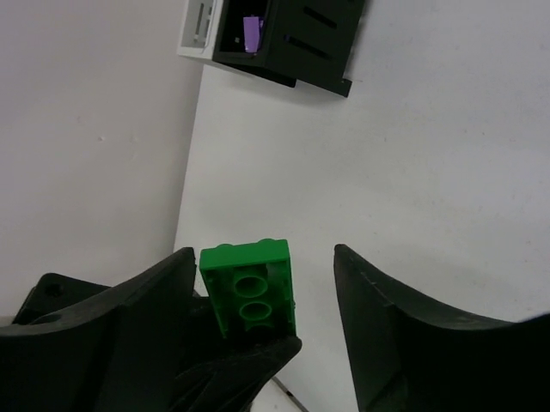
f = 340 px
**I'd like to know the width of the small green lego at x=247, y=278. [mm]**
31 mm

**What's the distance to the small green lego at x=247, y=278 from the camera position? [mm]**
127 mm

